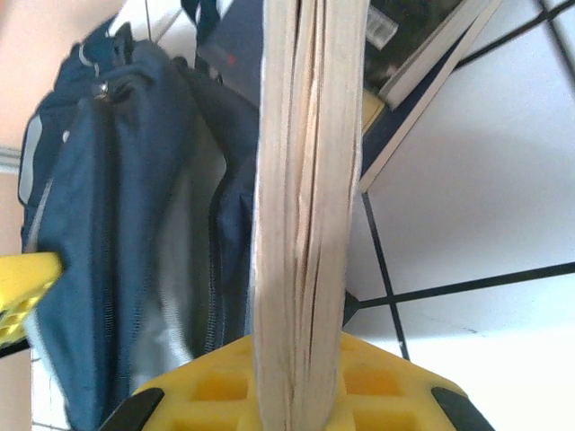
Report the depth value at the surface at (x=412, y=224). 0.179 m
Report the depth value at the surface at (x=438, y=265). 0.169 m
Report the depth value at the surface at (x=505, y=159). 0.153 m
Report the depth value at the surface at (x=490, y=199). 0.156 m
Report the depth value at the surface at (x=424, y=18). 0.166 m
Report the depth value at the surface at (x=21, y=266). 0.208 m
